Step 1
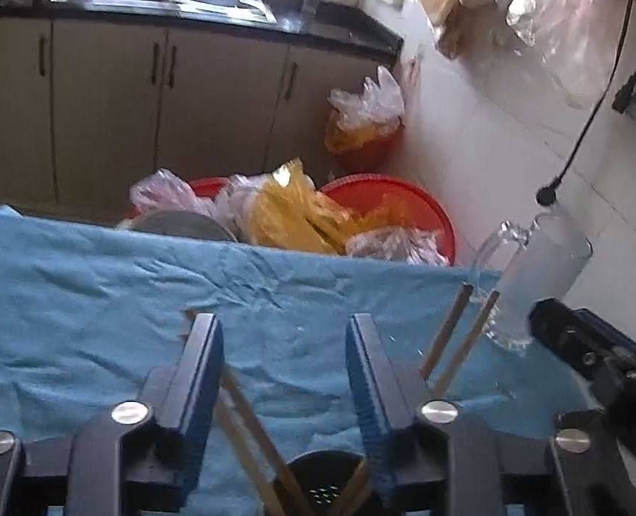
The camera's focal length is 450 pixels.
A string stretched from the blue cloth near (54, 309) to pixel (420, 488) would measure 0.404 meters.
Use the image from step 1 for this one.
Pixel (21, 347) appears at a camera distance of 0.328 meters.
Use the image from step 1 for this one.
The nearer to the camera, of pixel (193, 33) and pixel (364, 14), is pixel (193, 33).
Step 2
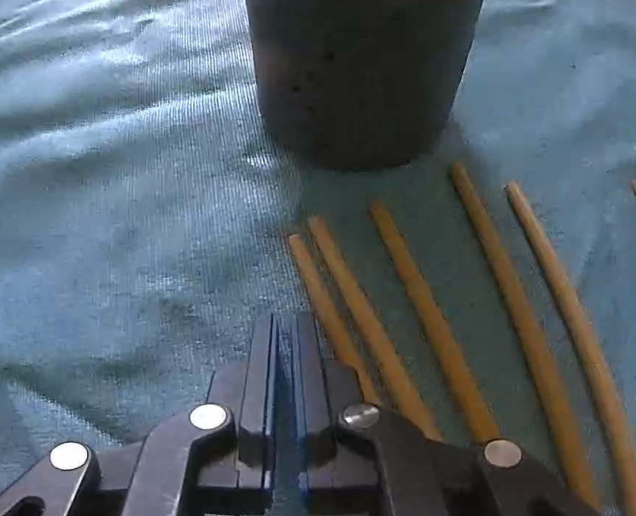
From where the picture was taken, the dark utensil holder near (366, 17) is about 0.097 meters away.
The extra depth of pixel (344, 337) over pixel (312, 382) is 0.037 meters.
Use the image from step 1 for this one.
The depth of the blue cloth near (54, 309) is 0.372 meters.
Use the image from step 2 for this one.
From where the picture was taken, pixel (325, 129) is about 0.138 meters away.
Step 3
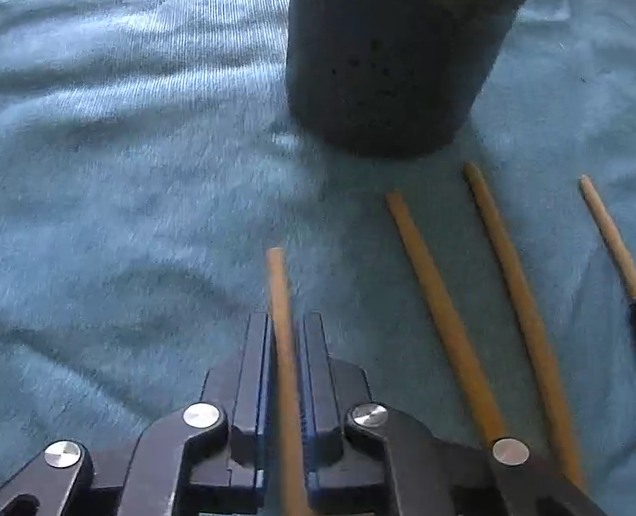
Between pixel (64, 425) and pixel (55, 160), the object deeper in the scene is pixel (55, 160).
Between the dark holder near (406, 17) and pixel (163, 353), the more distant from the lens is pixel (163, 353).
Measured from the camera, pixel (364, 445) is 0.080 meters away.
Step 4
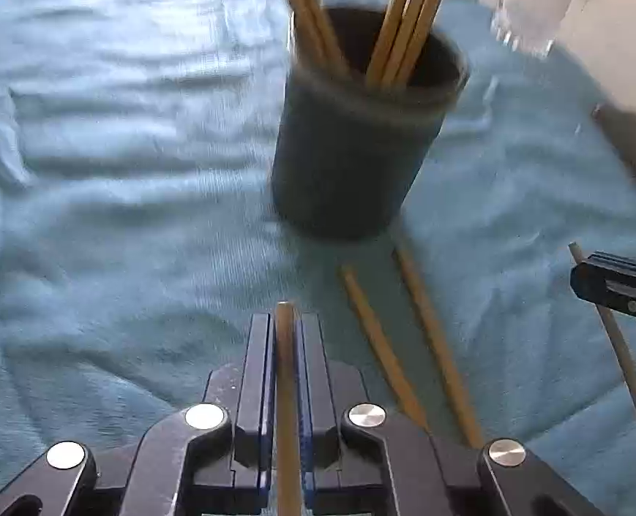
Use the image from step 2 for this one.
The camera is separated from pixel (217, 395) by 0.088 meters.
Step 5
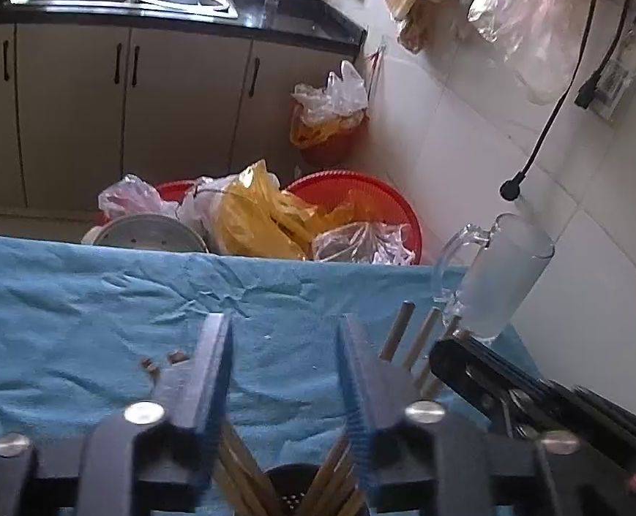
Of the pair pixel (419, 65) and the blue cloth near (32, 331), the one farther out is pixel (419, 65).
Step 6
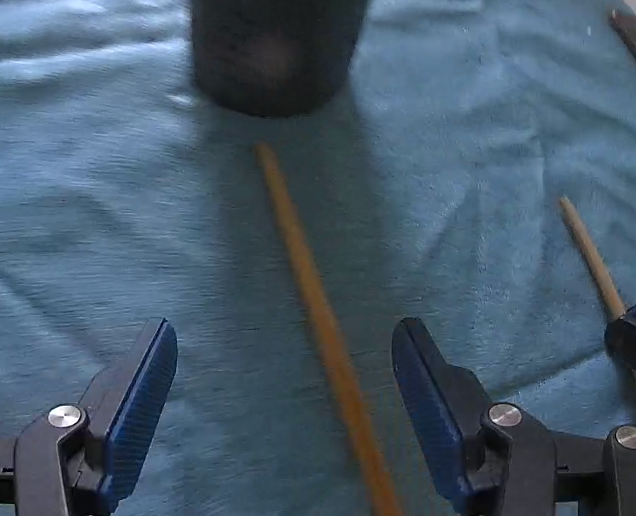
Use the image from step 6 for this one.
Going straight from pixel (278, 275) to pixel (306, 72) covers 0.078 meters.
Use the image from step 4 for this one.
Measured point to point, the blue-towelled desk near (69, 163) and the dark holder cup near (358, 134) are 0.177 meters apart.
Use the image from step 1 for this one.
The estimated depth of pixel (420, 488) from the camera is 0.068 meters.
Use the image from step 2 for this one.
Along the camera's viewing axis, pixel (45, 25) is 0.207 meters out.
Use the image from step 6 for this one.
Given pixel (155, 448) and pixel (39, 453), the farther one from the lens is pixel (155, 448).
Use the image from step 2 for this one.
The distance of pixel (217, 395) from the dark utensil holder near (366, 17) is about 0.092 meters.
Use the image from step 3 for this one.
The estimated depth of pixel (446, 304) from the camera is 0.136 meters.
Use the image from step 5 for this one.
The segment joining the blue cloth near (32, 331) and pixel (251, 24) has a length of 1.137 meters.
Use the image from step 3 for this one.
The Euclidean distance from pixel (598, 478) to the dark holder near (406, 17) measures 0.157 meters.
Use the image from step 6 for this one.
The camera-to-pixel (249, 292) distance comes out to 0.150 meters.
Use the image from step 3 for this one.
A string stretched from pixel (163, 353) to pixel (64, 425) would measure 0.040 meters.
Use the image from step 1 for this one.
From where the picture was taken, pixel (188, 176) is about 1.472 meters away.
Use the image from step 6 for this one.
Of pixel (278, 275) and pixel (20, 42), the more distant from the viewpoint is pixel (20, 42).
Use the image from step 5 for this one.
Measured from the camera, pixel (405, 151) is 1.069 meters away.
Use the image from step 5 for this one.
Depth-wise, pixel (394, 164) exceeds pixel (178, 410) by 1.033 meters.
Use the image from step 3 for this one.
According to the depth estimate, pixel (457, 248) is 0.149 meters from the camera.
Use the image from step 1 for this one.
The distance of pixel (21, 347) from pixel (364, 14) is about 1.681 meters.
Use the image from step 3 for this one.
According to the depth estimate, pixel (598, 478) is 0.118 meters from the camera.
